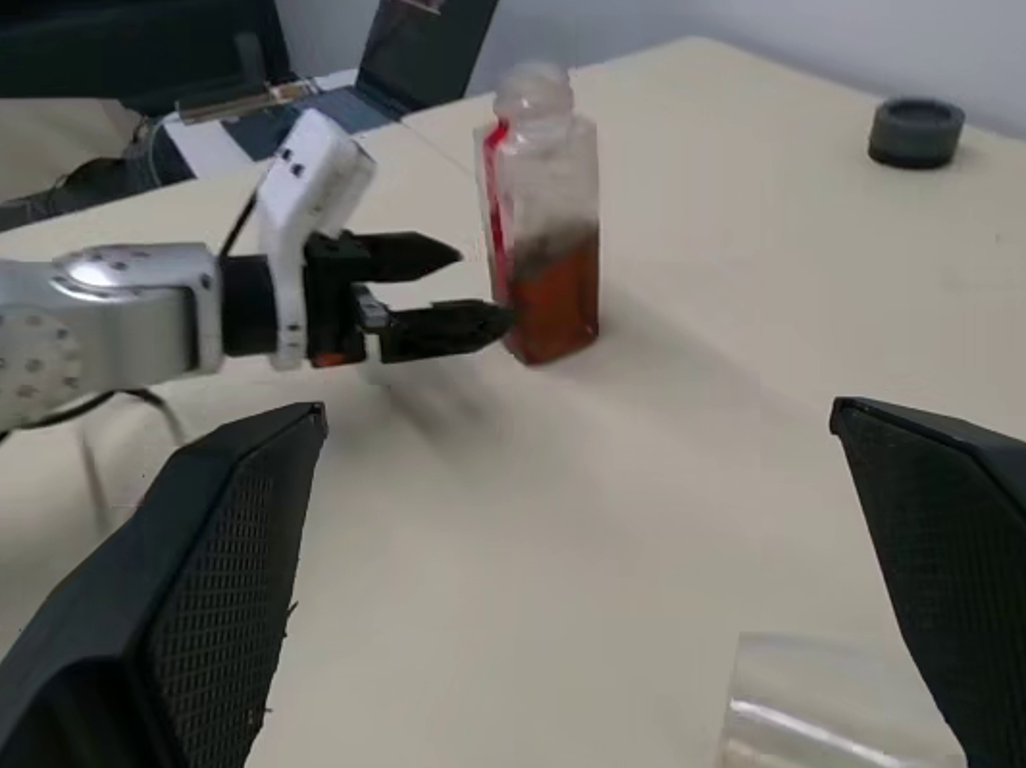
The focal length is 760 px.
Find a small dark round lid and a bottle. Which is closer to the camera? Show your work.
Small dark round lid: at (919, 131), depth: about 55.1 cm
Bottle: at (538, 166), depth: about 35.3 cm
Comparison: 35.3 < 55.1
Closer: bottle
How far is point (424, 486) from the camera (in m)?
0.358
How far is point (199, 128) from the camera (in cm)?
100.8
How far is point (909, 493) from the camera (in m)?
0.085
